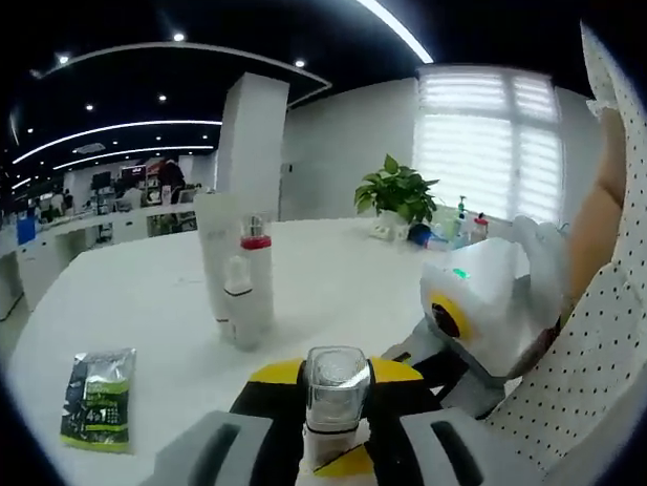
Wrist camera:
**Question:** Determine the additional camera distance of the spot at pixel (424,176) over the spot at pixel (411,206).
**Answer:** 50.8 in

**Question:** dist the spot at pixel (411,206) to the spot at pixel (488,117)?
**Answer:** 72.3 in

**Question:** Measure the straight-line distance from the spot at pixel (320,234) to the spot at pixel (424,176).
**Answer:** 69.5 in

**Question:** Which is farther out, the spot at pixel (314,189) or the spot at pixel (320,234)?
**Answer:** The spot at pixel (314,189)

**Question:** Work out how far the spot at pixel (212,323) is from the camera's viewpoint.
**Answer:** 11.2 in

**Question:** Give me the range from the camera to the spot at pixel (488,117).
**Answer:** 59.2 in

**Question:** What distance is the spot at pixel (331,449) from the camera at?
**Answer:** 3.3 in

